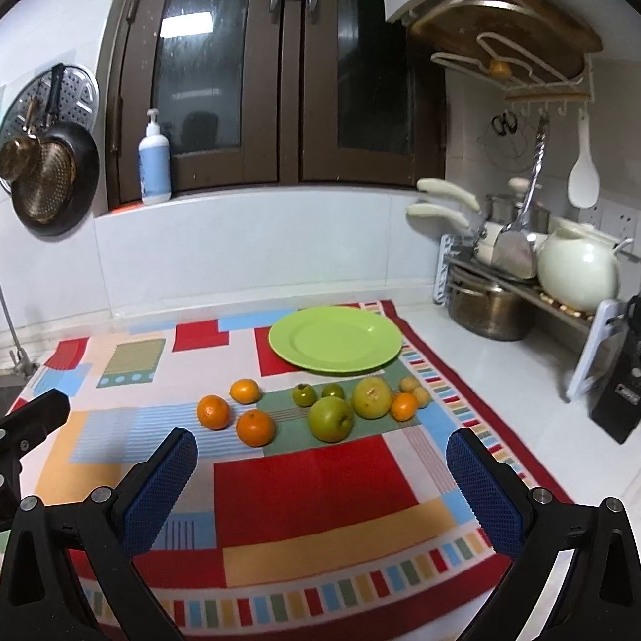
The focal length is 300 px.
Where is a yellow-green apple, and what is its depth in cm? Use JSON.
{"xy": [371, 396], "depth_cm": 33.4}
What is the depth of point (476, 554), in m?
0.190
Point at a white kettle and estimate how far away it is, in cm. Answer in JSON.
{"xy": [576, 271], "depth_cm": 31.2}
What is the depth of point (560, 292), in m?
0.350
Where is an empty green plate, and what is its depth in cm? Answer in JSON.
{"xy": [335, 338], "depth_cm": 52.2}
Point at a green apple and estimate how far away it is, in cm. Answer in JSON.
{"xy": [331, 418], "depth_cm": 30.4}
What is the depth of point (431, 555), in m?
0.197
